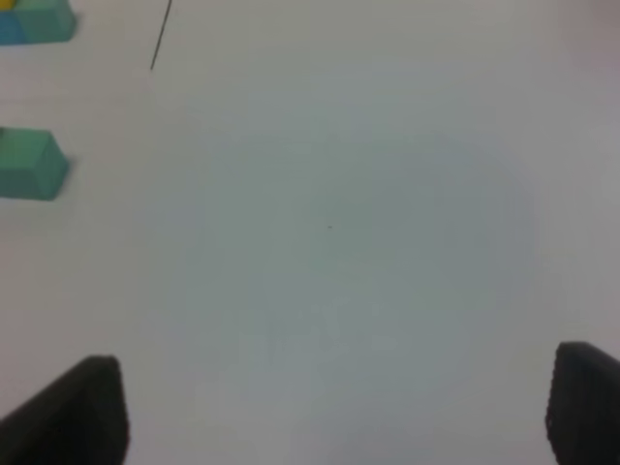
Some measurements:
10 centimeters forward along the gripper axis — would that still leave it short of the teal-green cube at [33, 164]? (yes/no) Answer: Yes
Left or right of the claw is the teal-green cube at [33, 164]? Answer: Pretty sure it's left.
